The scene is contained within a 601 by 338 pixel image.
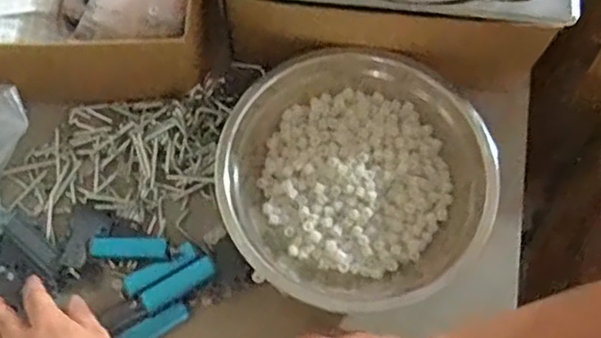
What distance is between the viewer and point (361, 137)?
625mm

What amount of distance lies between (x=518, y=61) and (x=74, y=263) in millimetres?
481

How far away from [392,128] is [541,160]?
0.319 metres

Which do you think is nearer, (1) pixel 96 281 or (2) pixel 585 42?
(1) pixel 96 281

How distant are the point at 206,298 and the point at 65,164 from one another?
0.200 meters

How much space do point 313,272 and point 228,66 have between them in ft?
0.761

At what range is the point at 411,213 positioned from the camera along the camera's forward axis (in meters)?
0.608

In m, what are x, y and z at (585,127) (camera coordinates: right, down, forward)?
(0.351, -0.051, 0.770)

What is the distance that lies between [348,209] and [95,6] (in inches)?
12.32

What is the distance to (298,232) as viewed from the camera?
2.002 ft

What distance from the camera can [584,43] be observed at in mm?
656

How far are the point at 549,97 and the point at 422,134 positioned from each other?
22.1 cm

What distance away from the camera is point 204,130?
0.619 metres

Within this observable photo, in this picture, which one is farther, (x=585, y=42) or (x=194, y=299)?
(x=585, y=42)

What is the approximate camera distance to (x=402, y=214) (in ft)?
1.993

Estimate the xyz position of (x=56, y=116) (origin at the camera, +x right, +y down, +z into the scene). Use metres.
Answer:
(-0.260, -0.056, 0.659)

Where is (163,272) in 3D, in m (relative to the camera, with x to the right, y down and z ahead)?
(-0.130, 0.098, 0.585)

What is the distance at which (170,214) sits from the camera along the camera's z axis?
625 millimetres

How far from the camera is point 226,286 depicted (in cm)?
58.5

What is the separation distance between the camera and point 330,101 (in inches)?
24.66

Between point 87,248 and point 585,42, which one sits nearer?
point 87,248
